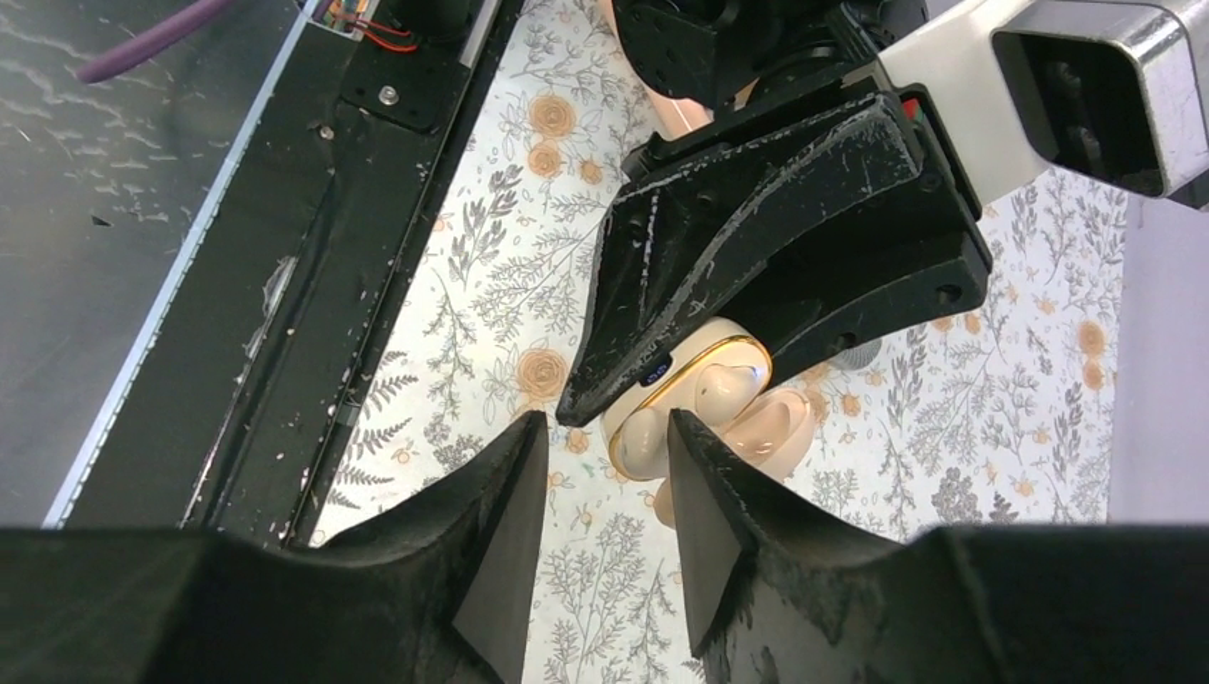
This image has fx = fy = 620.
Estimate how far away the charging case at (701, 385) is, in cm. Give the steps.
True size: about 5.3 cm
Edges: (613, 464), (755, 338)
Size in pixels = sqrt((755 - 613)^2 + (464 - 338)^2) = 190 px
Depth = focal length * true size / size in pixels = 620 * 5.3 / 190 = 17.3 cm
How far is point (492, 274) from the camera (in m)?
0.473
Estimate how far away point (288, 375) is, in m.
0.418
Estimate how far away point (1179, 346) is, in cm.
62.3
